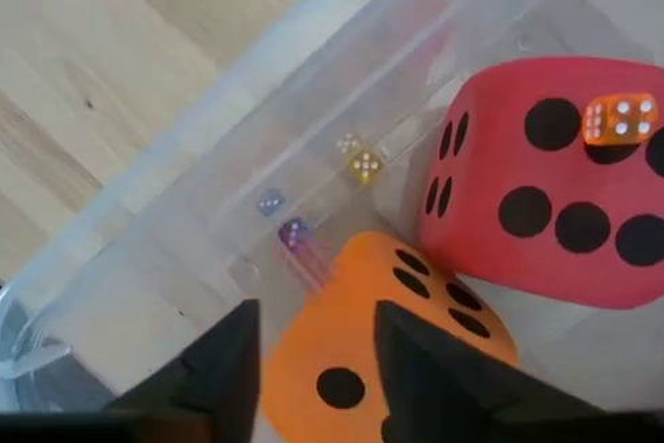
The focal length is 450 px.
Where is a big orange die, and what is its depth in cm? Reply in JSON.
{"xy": [324, 402], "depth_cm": 16.1}
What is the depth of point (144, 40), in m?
0.24
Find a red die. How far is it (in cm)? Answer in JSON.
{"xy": [575, 220], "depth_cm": 14.4}
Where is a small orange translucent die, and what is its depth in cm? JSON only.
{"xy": [620, 115], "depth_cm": 12.7}
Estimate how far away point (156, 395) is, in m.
0.06
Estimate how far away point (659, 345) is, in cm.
22.4
